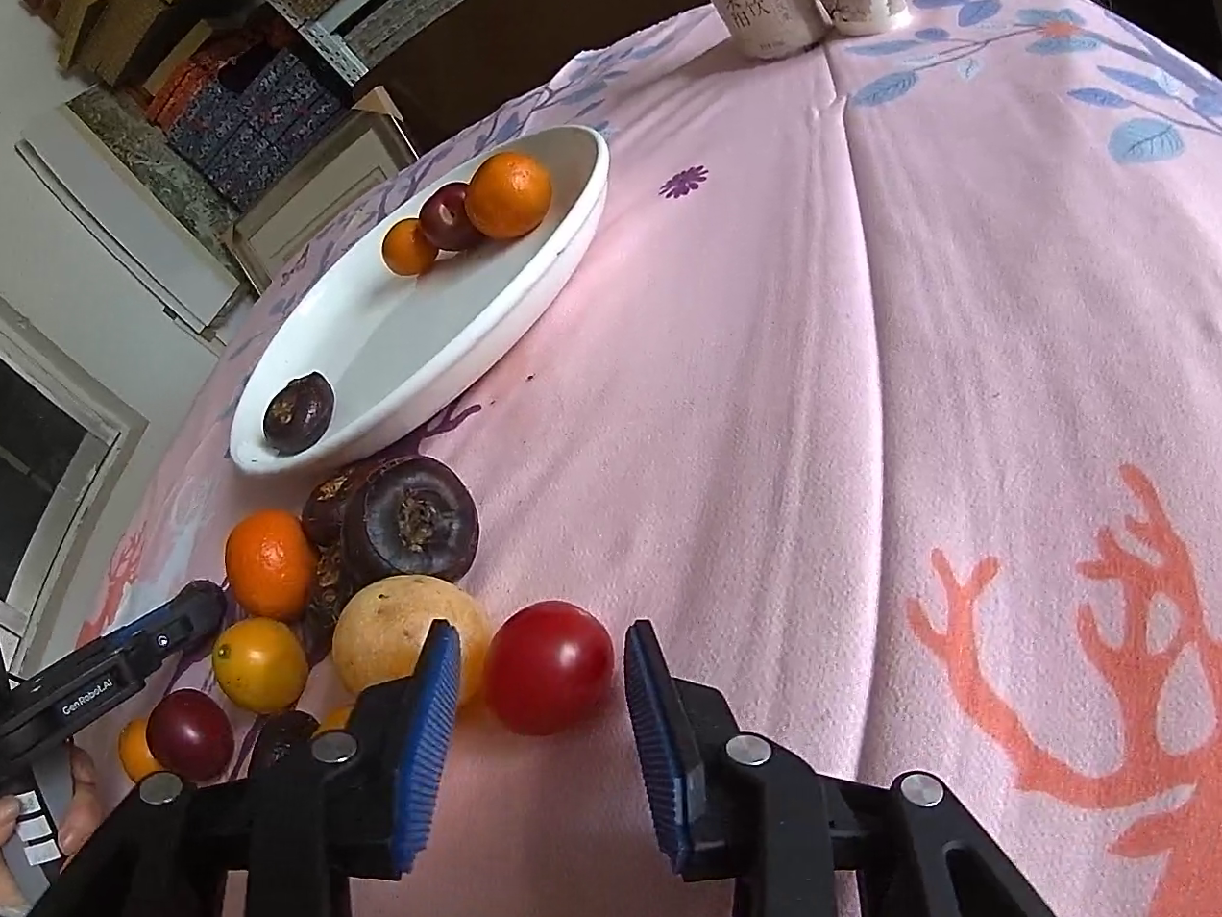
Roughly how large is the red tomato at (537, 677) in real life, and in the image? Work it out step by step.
Actual span ≈ 3.0 cm
Edges: (498, 717), (596, 619)
Span in pixels = sqrt((596 - 498)^2 + (717 - 619)^2) = 139 px
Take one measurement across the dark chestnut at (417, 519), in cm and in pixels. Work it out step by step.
Actual span ≈ 4.1 cm
Edges: (343, 523), (476, 516)
Span in pixels = sqrt((476 - 343)^2 + (523 - 516)^2) = 133 px
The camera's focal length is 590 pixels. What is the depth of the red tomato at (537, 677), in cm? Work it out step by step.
Distance = focal length * actual span / span in pixels = 590 * 3.0 / 139 = 12.7 cm
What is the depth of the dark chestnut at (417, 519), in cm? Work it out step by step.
Distance = focal length * actual span / span in pixels = 590 * 4.1 / 133 = 18.2 cm
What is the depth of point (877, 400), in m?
0.128
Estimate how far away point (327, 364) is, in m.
0.349
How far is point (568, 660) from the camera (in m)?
0.118
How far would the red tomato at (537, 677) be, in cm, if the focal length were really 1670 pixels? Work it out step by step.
Distance = focal length * actual span / span in pixels = 1670 * 3.0 / 139 = 36.0 cm
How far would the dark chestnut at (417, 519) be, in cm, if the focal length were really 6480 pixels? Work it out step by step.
Distance = focal length * actual span / span in pixels = 6480 * 4.1 / 133 = 199.8 cm
